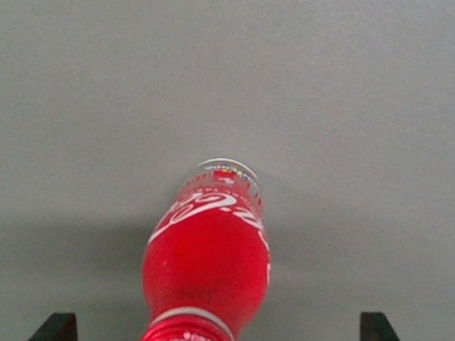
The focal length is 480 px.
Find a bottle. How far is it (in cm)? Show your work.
Pixel: (208, 255)
Opposite edges: (143, 283), (253, 315)
Size in the image = √((253 − 143)² + (315 − 283)²) = 115 px
Physical size ≈ 4.0 cm
Depth = focal length × physical size ÷ size in the image = 480 × 4.0 ÷ 115 = 16.7 cm
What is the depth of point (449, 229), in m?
0.30
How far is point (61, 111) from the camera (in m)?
0.29
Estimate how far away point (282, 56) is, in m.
0.28
